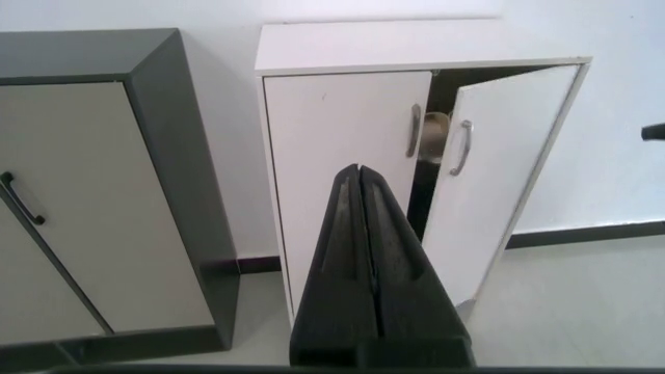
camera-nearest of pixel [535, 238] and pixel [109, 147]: pixel [109, 147]
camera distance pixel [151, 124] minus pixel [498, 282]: -55.0 cm
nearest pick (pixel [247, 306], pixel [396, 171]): pixel [396, 171]
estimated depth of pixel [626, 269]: 111.9 cm
